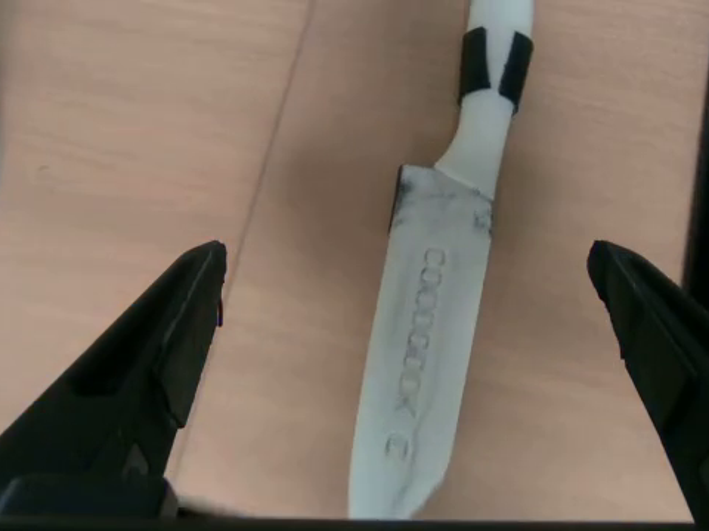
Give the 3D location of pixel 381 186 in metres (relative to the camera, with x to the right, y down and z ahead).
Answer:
(0.012, -0.035, 0.215)

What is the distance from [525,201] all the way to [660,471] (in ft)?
0.413

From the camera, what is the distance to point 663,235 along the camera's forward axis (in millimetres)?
206

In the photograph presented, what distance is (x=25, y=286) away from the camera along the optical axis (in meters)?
0.214

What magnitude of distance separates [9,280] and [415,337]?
0.177 metres

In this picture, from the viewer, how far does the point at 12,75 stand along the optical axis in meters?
0.232

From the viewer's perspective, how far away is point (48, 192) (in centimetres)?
22.1

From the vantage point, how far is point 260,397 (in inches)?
7.98

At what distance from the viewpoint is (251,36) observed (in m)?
0.230

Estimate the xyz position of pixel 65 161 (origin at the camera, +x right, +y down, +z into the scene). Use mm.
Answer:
(-131, -48, 223)

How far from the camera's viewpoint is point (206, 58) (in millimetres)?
229

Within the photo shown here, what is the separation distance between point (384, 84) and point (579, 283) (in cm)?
12.5

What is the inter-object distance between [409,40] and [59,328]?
0.203 metres

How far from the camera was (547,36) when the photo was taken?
0.222 m
